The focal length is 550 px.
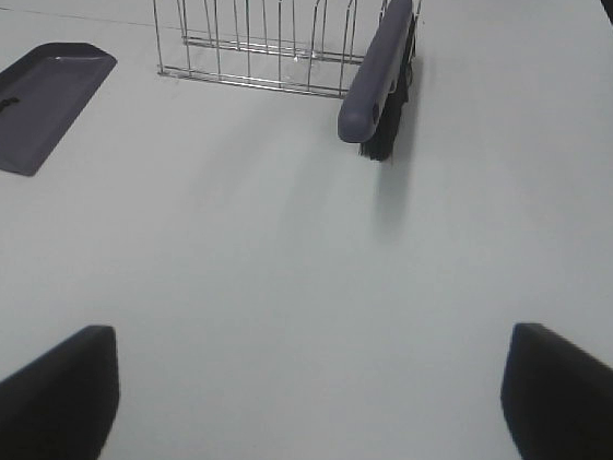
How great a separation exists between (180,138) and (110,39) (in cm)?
24.5

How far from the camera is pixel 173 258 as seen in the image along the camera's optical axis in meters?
0.470

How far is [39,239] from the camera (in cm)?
47.9

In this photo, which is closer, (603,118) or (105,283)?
(105,283)

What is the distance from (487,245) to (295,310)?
0.188 metres

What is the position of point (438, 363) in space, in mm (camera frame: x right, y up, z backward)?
(98, -99, -407)

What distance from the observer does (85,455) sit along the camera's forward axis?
4.12 inches

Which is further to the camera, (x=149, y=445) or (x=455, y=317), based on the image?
(x=455, y=317)

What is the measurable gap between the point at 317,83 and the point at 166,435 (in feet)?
1.501

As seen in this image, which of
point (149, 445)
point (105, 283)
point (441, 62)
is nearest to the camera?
point (149, 445)

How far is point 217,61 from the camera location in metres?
0.676

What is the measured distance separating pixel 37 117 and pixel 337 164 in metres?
0.331

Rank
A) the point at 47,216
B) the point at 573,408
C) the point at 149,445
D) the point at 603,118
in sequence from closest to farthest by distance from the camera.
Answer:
the point at 573,408
the point at 149,445
the point at 47,216
the point at 603,118

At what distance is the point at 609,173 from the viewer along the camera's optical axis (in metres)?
0.569

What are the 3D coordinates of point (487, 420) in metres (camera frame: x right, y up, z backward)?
(0.124, -0.130, -0.377)

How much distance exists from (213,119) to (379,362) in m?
0.344

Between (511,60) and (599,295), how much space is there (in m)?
0.392

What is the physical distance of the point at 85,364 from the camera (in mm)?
103

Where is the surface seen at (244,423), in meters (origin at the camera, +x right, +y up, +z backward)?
(-0.042, -0.129, -0.370)

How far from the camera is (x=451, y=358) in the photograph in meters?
0.410

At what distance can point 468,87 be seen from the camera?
67.9cm

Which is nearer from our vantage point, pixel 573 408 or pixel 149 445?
pixel 573 408

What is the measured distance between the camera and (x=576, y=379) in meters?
0.094
